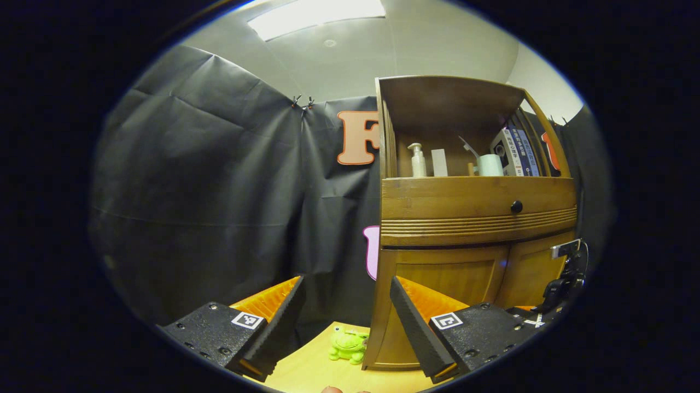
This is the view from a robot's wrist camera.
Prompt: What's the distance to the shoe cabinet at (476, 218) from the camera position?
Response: around 24.6 centimetres

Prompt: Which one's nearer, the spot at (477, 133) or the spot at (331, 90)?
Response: the spot at (477, 133)

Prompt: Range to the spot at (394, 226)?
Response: around 30.2 centimetres

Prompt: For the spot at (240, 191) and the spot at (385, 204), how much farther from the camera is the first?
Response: around 14.2 centimetres

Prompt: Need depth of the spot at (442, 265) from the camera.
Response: around 27.2 centimetres

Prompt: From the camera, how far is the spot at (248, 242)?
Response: around 44.1 centimetres

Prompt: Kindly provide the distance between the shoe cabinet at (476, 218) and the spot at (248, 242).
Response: around 56.8 centimetres

